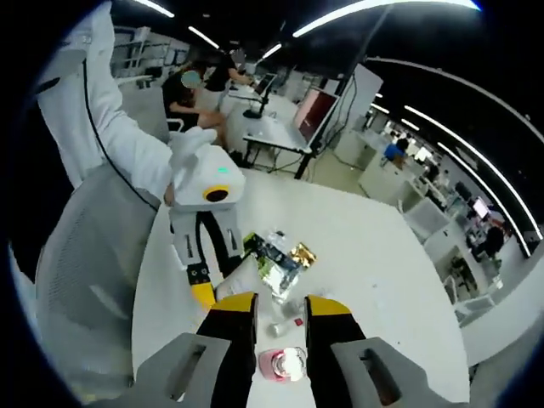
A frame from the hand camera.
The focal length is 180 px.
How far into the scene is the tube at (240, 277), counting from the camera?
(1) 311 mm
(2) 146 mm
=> 2
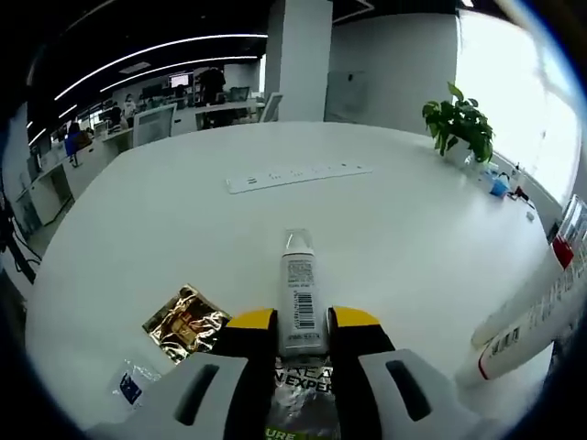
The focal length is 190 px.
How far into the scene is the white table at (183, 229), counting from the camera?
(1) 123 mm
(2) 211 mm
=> 2
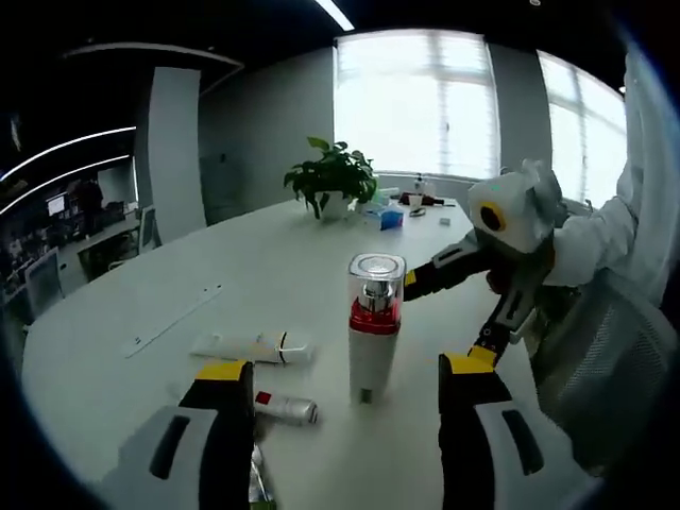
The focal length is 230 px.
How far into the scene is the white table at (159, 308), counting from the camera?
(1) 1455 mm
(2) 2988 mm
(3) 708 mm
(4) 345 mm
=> 4
